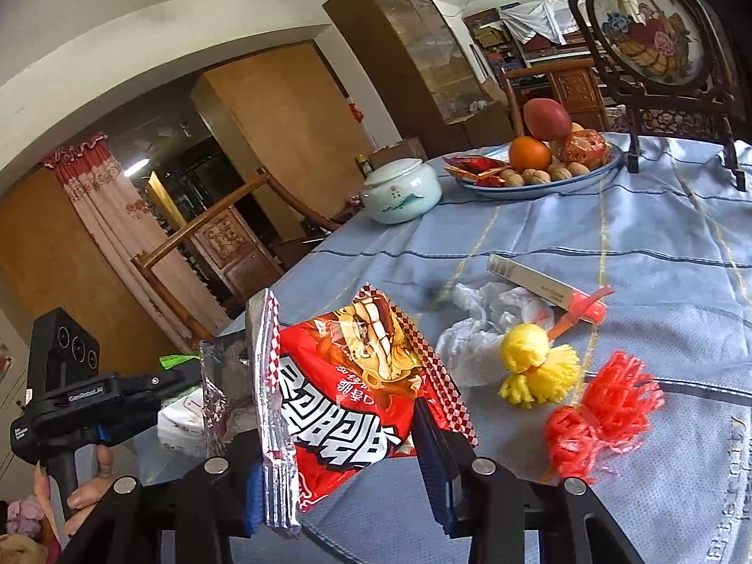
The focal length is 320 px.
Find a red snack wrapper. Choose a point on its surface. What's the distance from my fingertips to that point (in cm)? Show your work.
Where the fingertips would meet: at (355, 413), depth ≈ 12.9 cm
Red snack wrapper: at (356, 366), depth ≈ 11.6 cm
Forward = object depth − fingertip depth = 11.6 − 12.9 = -1.3 cm
Right of the fingertips ≈ 0.1 cm
Down from the fingertips ≈ -2.2 cm
Distance = √(forward² + right² + down²) = √((-1.3)² + 0.1² + (-2.2)²) = 2.6 cm
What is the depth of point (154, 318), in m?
1.49
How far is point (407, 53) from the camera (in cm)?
164.5
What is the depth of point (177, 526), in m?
0.05
